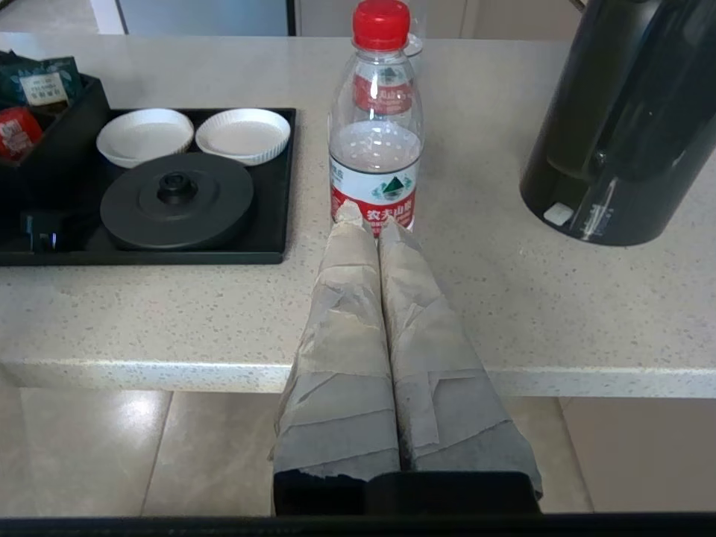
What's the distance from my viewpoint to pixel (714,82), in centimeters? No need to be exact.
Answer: Roughly 32 cm.
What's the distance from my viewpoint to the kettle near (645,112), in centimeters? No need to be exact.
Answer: Roughly 34 cm.
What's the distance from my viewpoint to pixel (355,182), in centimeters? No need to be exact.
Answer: Roughly 31 cm.
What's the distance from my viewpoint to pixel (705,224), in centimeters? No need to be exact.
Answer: Roughly 47 cm.
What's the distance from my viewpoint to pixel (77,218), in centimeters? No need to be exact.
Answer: Roughly 42 cm.
